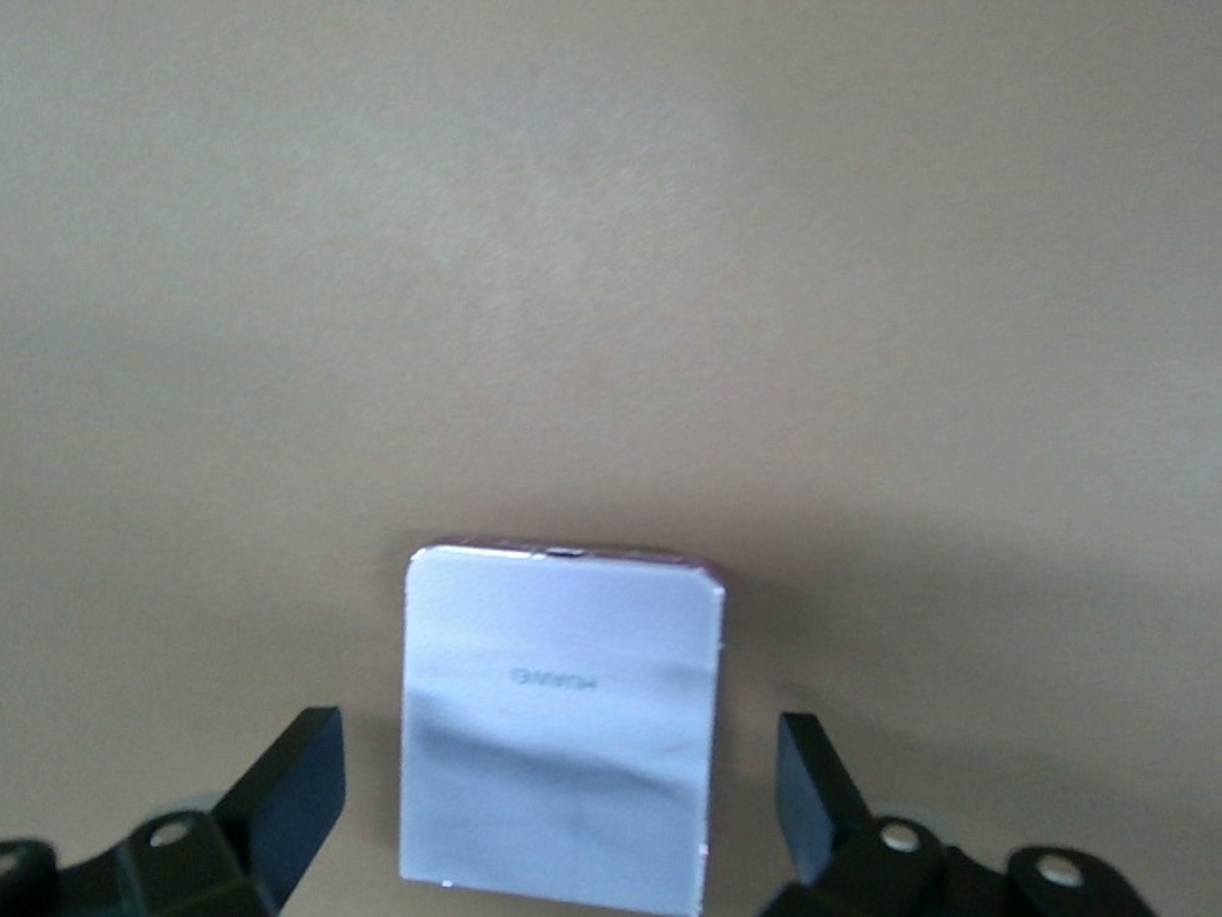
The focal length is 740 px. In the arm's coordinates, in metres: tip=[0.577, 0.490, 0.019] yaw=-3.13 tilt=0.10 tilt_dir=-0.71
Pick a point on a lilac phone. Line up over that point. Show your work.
Lilac phone: pixel (562, 717)
Where the gripper would land: (571, 717)
Gap right in the image ≈ -0.003 m
Gap up in the image ≈ 0.000 m
Image right, in the arm's axes = (cos(yaw), sin(yaw)) = (cos(-3.13), sin(-3.13)) = (-1.000, -0.012)
Image up, in the arm's axes = (-sin(yaw), cos(yaw)) = (0.012, -1.000)
Move = gap right × image right + gap up × image up = -0.003 × (-1.000, -0.012) + 0.000 × (0.012, -1.000) = (0.003, 0.000) m
New position = tip + move = (0.577, 0.490) + (0.003, 0.000) = (0.580, 0.490) m
Length of the move = √(0.003² + 0.000²) = 0.003 m
Lined up to begin with (within 0.02 m)? 0.003 < 0.02, so yes
